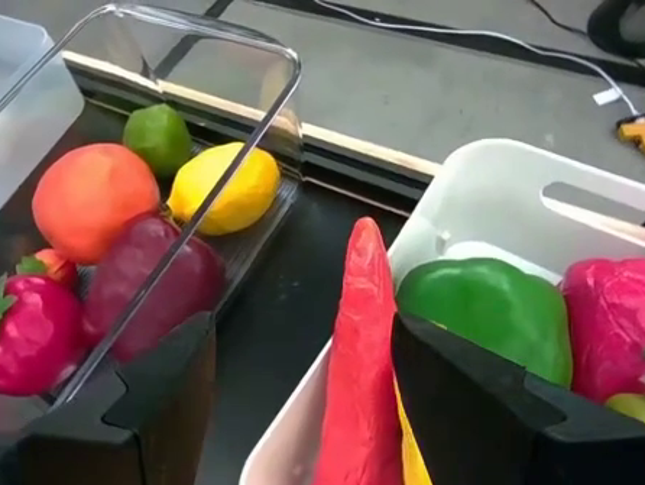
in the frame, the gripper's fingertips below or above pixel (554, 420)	Above
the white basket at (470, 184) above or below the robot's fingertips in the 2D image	Above
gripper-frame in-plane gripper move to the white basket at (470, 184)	Right by 8.4 cm and up by 1.0 cm
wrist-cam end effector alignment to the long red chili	Right by 2.1 cm and down by 4.5 cm
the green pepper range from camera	18.2 cm
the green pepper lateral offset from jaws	Right by 7.5 cm
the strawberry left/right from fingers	Left by 14.3 cm
